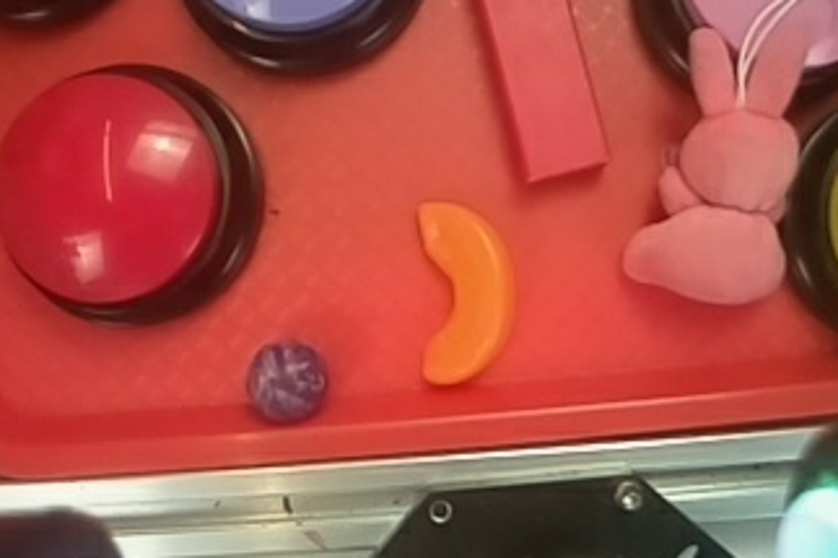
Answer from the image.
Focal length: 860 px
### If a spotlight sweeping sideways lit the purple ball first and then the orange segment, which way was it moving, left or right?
Right

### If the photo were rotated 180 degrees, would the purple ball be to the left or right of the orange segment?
Right

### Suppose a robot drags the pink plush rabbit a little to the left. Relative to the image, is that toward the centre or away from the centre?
Toward the centre

